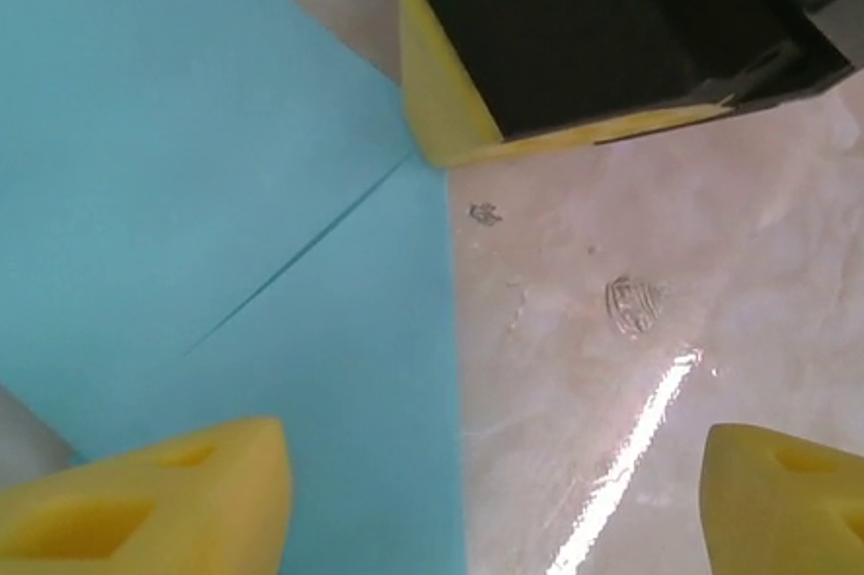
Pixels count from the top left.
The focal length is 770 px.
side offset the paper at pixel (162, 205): Left by 7.0 cm.
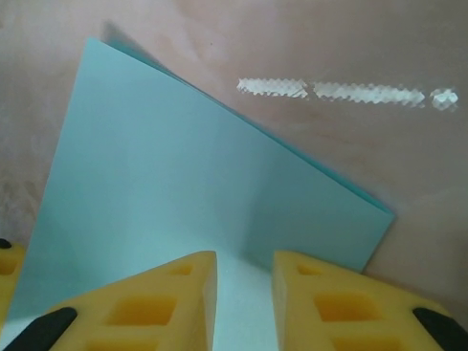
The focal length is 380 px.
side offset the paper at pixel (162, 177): Left by 2.5 cm.
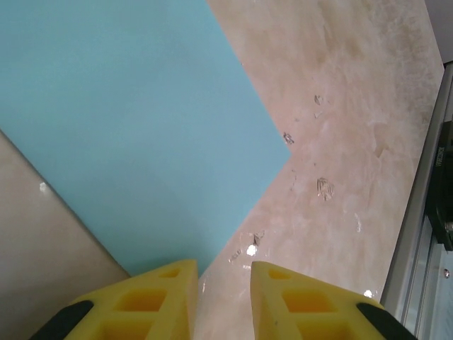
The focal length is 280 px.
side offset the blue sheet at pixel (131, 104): Left by 3.2 cm.
